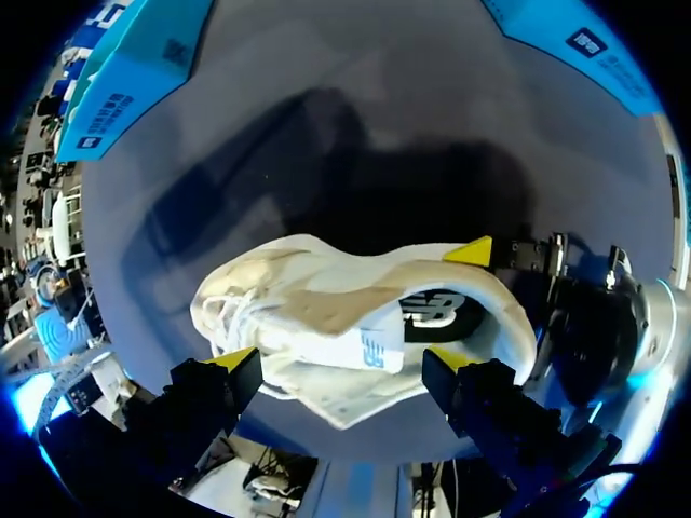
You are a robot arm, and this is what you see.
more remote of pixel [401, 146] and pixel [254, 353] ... pixel [401, 146]
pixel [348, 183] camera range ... 7 inches
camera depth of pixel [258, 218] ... 8 inches
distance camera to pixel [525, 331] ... 4 inches
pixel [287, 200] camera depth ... 8 inches
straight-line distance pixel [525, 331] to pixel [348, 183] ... 7 inches
